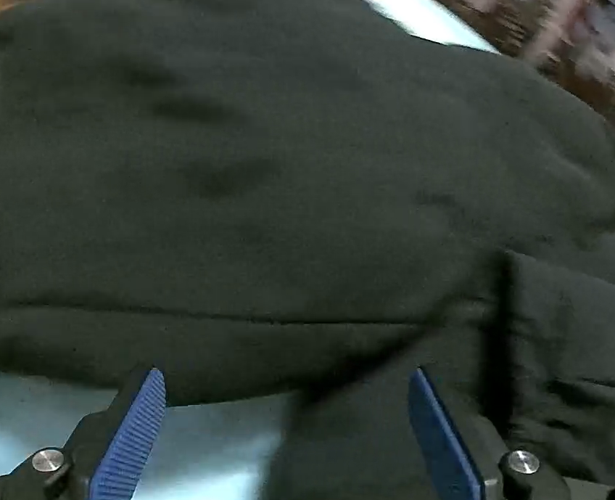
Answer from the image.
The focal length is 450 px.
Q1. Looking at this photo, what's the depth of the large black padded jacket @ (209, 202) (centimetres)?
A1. Depth: 18.0 centimetres.

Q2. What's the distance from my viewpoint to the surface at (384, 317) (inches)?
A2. The surface at (384, 317) sits about 7.9 inches away.

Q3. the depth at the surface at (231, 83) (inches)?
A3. Roughly 7.6 inches from the viewpoint.

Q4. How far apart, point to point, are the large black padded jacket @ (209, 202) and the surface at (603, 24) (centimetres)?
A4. Estimated: 85.2 centimetres.

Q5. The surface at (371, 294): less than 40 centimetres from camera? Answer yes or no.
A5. Yes

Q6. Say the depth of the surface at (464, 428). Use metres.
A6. It's about 0.082 metres away.

